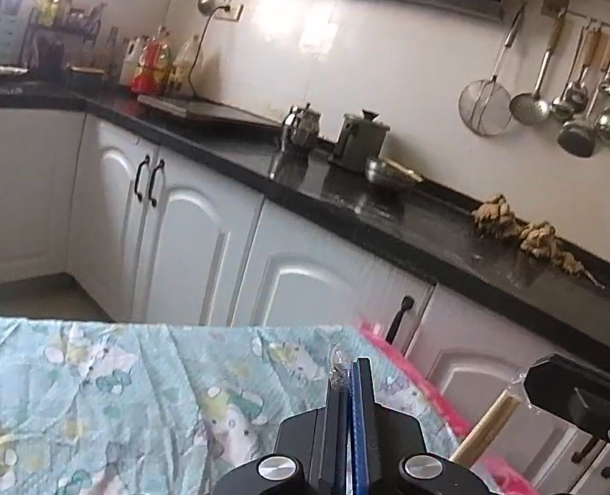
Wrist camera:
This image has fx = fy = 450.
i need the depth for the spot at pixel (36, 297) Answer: approximately 137.3 centimetres
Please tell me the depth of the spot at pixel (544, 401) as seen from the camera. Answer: approximately 13.8 centimetres
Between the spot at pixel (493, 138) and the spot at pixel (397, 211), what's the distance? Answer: approximately 44.9 centimetres
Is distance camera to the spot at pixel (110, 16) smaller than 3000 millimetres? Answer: yes
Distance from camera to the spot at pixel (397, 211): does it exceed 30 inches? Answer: yes
